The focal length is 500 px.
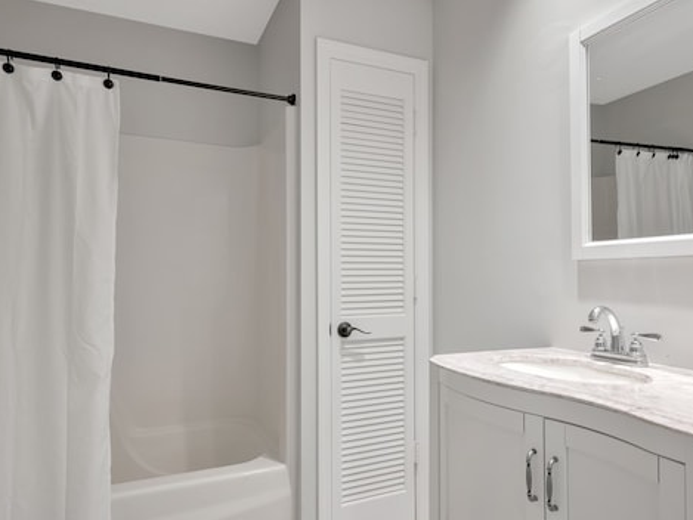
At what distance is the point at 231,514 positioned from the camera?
77.0 inches

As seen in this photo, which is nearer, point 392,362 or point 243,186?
point 392,362

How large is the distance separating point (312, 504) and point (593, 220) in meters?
1.55

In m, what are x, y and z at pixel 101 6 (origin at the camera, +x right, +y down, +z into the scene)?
(-1.22, -1.26, 2.55)

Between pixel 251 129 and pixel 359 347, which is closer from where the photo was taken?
pixel 359 347

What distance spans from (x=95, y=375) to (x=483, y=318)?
4.83 ft

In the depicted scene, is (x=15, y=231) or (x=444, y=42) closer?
(x=15, y=231)

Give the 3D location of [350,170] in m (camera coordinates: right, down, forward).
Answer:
(0.02, -0.38, 2.15)

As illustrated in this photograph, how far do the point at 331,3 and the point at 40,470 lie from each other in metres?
2.10

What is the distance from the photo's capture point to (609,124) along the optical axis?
4.93 ft

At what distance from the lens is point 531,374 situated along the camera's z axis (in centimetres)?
132

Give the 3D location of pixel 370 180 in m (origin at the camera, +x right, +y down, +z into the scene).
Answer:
(0.11, -0.34, 2.19)

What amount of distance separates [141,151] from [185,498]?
1717mm

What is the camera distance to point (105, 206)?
1.81 metres

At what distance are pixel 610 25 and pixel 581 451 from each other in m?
1.24

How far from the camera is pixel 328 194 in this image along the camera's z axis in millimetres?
2094

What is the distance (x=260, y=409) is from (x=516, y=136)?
5.85ft

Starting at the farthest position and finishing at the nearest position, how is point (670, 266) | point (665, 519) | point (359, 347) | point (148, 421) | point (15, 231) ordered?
point (148, 421) > point (359, 347) > point (15, 231) > point (670, 266) > point (665, 519)

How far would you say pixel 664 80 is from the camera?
136 cm

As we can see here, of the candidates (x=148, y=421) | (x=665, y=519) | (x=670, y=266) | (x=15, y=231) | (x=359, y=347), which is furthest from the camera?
(x=148, y=421)

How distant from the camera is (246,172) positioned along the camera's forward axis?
111 inches

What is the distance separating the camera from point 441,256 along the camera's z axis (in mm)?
2276

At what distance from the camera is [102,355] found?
176 cm
